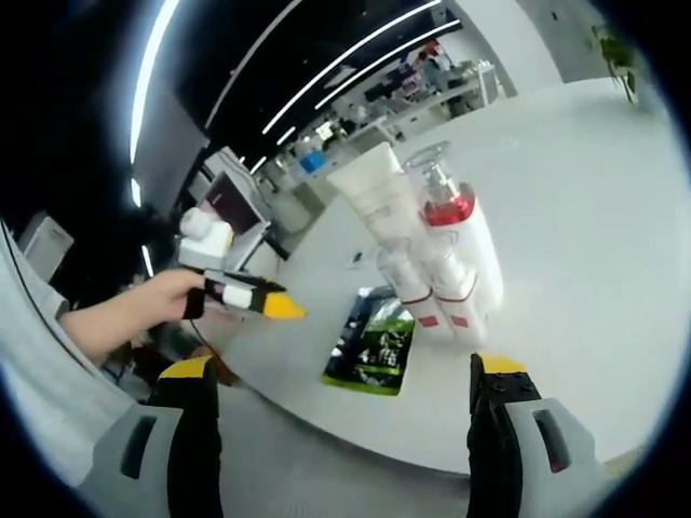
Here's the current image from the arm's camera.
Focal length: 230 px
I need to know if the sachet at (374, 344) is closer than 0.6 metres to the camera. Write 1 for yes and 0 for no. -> 1
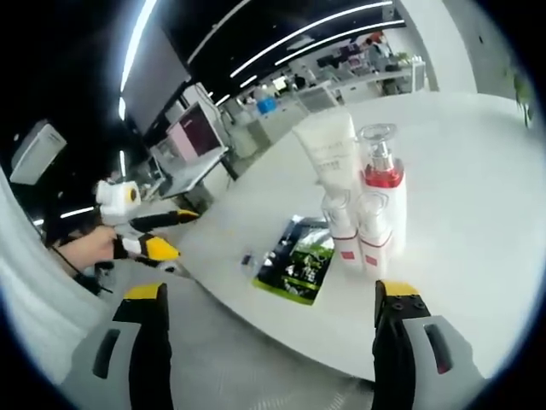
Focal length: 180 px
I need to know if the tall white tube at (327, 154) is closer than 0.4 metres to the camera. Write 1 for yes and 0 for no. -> 1
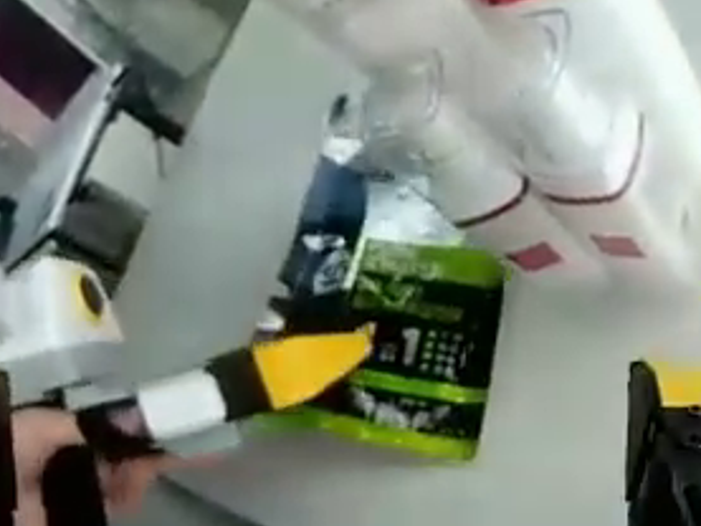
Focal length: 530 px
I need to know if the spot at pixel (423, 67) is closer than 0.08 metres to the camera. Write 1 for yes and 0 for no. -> 0
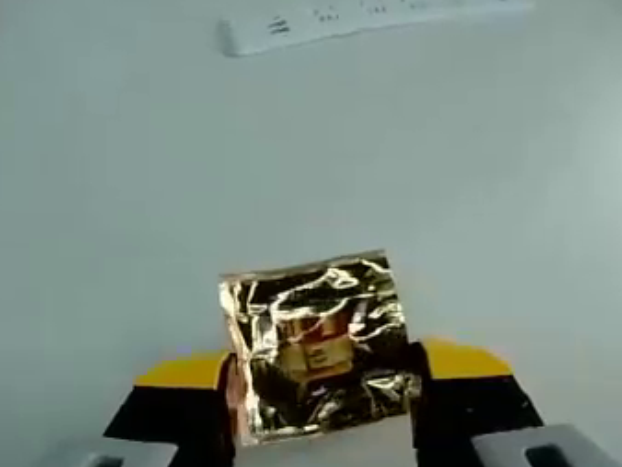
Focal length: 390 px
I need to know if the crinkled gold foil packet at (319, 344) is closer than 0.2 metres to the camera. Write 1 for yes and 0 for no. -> 1
